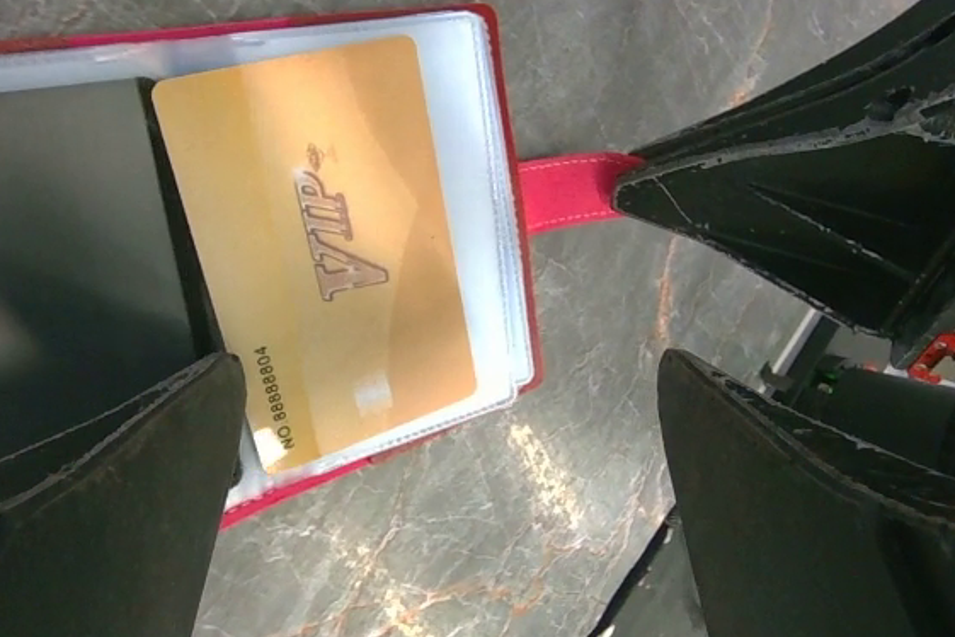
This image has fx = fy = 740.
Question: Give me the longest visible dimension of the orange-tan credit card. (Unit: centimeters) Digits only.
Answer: 8.3

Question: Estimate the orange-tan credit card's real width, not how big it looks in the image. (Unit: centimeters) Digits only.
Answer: 5.6

